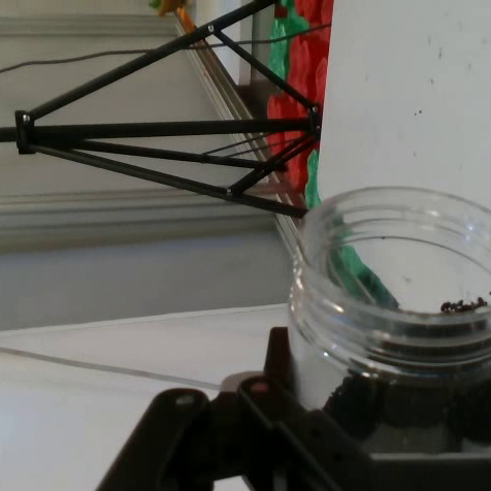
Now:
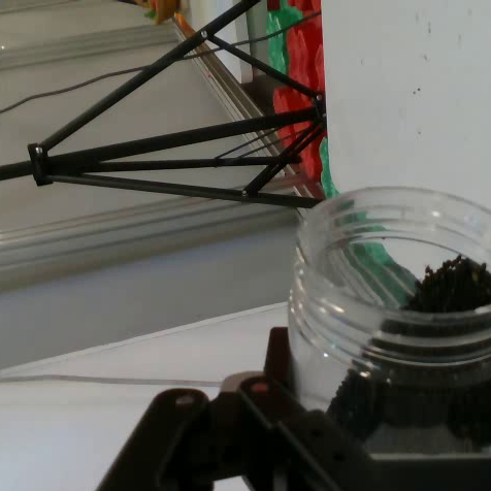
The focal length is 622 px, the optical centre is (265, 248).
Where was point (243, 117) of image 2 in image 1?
[234, 118]
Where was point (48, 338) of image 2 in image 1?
[8, 311]
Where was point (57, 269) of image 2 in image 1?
[26, 243]
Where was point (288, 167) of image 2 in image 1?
[273, 174]
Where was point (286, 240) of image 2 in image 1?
[262, 245]
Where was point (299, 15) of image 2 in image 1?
[306, 26]
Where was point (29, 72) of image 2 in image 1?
[22, 43]
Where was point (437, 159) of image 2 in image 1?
[430, 182]
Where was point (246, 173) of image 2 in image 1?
[230, 174]
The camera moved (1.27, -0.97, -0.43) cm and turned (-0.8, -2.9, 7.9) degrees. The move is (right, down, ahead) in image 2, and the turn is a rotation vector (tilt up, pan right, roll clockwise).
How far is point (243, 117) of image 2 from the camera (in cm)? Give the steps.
In image 1: (234, 118)
Lens distortion: small
Corrected for the turn = (234, 118) rotated by (0.8, 2.9, -7.9) degrees = (247, 113)
Shift in x = 247 - 243 = 4 px, too small to triangulate
Estimated depth: about 158.5 cm
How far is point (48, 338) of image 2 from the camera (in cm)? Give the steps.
In image 1: (8, 311)
Lens distortion: small
Corrected for the turn = (8, 311) rotated by (0.8, 2.9, -7.9) degrees = (55, 333)
Shift in x = 55 - 48 = 7 px, too small to triangulate
Estimated depth: about 98.8 cm
